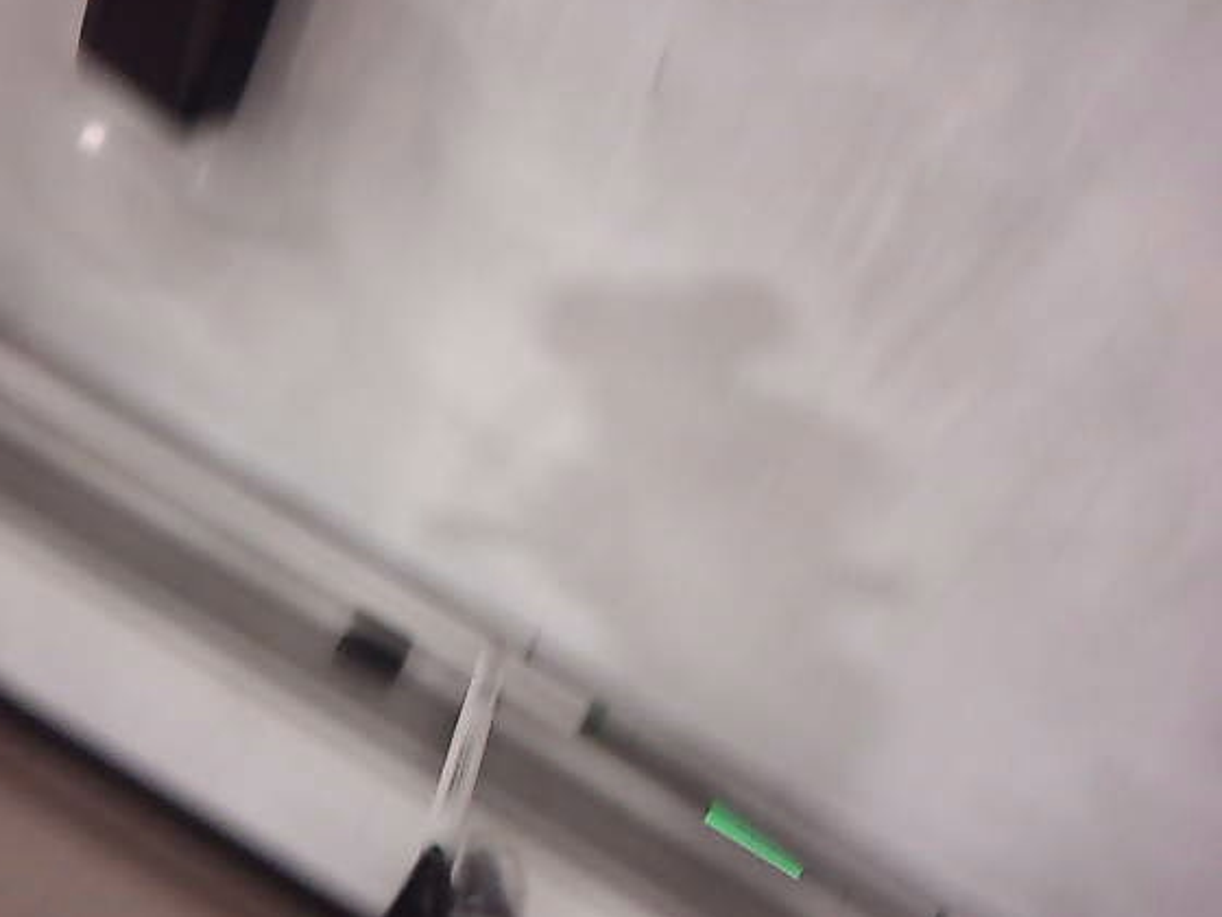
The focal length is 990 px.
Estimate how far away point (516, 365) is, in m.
0.392
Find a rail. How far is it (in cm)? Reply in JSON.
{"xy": [221, 562], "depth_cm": 48.6}
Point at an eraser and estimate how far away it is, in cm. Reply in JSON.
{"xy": [186, 31], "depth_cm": 32.8}
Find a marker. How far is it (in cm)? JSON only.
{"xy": [470, 743], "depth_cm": 43.5}
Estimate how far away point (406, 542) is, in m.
0.479
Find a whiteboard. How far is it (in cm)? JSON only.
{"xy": [873, 298], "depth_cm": 31.9}
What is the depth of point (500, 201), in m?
0.355
